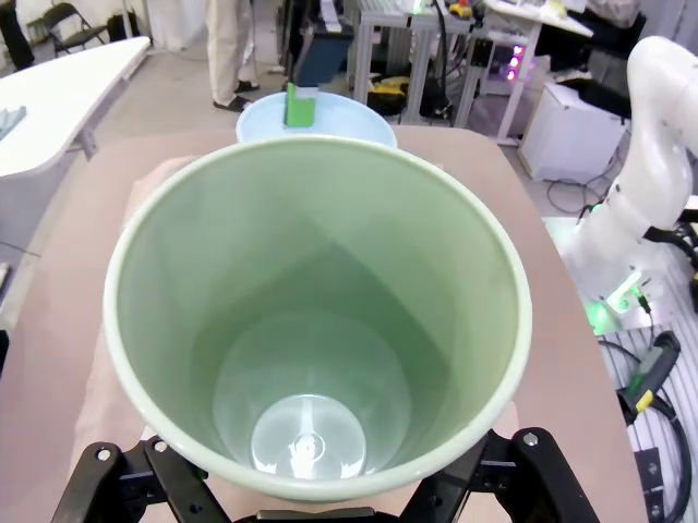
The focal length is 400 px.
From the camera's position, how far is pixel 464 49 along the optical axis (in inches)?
68.37

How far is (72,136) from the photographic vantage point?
0.554 meters

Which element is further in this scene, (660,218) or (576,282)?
(576,282)

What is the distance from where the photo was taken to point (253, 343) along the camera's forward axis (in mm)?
158

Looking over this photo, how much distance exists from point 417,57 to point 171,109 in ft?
4.944

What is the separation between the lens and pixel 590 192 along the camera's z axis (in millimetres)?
1878

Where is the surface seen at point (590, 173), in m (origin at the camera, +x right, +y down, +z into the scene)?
(1.379, -0.533, 1.844)

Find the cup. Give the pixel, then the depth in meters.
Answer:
(316, 326), 0.163 meters

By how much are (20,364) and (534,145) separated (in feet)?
7.176

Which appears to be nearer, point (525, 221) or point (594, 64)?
point (525, 221)

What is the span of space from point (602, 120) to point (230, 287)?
6.867 feet

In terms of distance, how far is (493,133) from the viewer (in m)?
2.164

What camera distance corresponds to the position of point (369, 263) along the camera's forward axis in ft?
0.455

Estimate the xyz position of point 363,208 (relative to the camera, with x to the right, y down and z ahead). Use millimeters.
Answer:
(7, -20, 127)

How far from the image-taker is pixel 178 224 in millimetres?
104

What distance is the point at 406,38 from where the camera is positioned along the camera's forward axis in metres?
1.933

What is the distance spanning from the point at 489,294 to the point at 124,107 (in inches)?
110.49

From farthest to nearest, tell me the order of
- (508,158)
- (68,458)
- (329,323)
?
1. (508,158)
2. (68,458)
3. (329,323)
